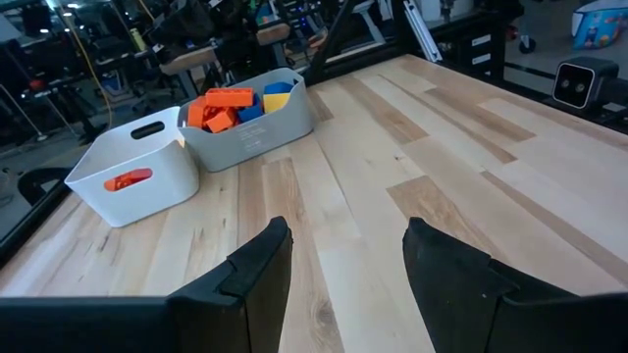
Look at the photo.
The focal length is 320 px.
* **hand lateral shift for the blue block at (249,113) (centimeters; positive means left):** 11
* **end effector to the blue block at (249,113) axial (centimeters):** 37
